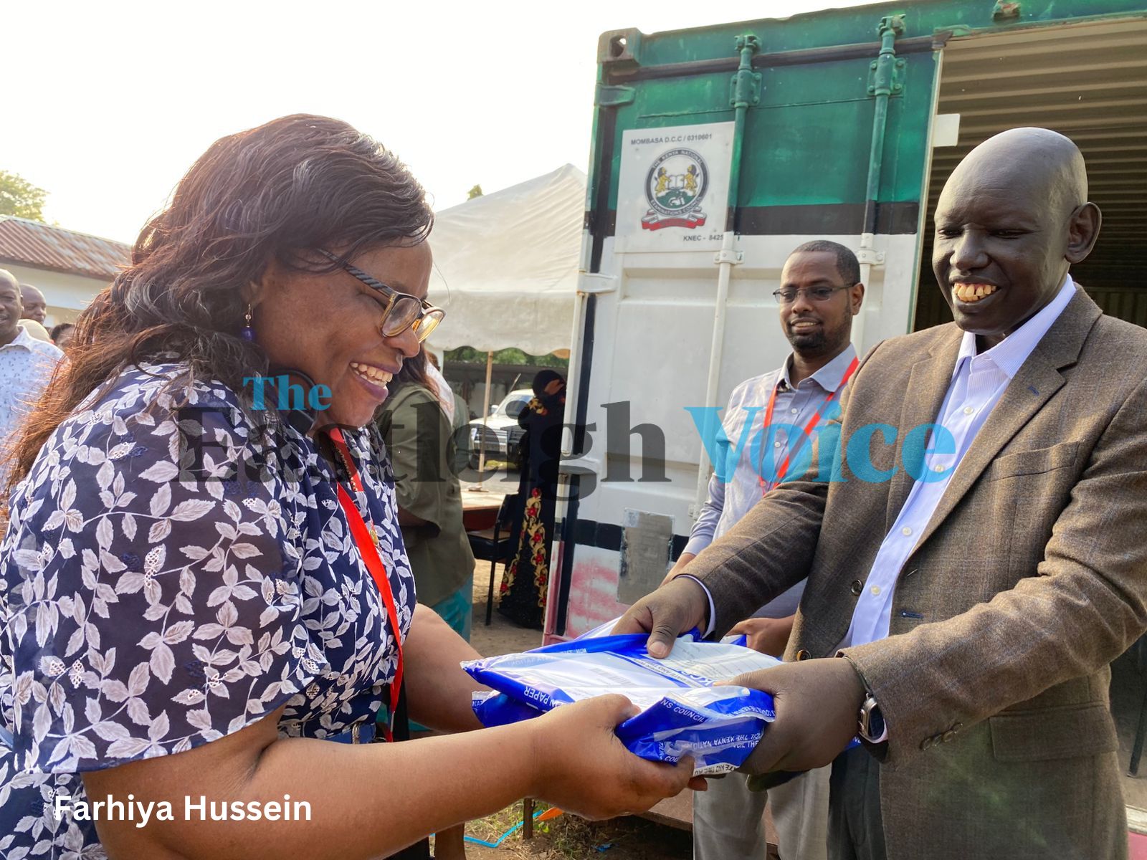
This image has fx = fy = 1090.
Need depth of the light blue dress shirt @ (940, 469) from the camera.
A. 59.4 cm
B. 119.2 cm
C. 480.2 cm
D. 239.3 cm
B.

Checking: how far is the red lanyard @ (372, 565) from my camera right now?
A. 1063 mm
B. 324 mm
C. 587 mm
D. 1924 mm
A.

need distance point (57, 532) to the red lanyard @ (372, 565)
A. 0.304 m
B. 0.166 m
A.

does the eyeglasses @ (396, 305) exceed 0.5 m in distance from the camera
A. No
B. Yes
B.

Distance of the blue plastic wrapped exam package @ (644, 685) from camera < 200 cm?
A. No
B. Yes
B.

